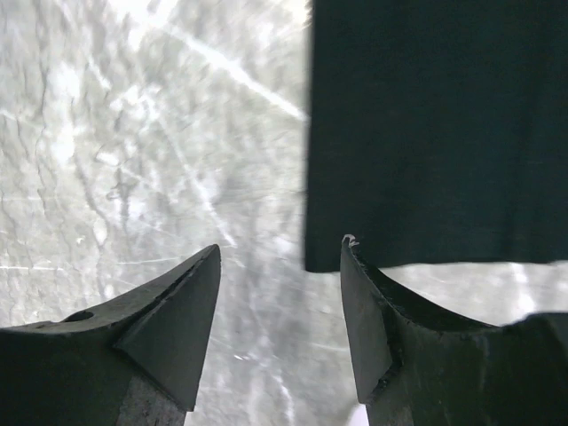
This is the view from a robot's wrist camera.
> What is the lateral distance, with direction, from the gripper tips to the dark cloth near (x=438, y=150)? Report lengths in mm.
Right by 88 millimeters.
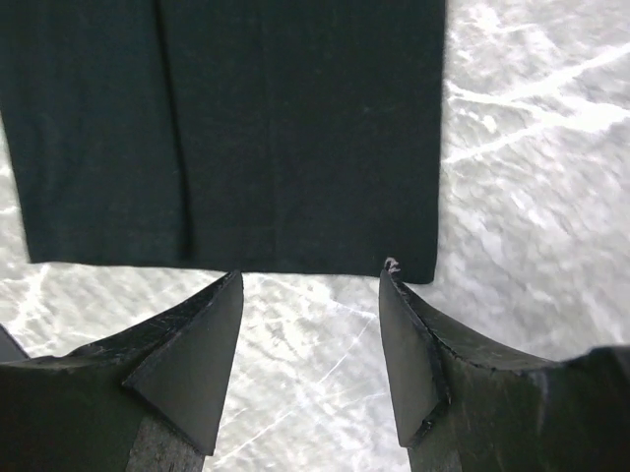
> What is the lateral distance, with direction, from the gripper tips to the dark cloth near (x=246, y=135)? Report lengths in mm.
Left by 42 millimeters.
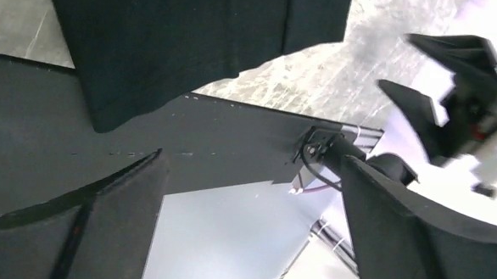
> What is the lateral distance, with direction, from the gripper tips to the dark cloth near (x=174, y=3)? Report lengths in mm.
Left by 62 millimeters.
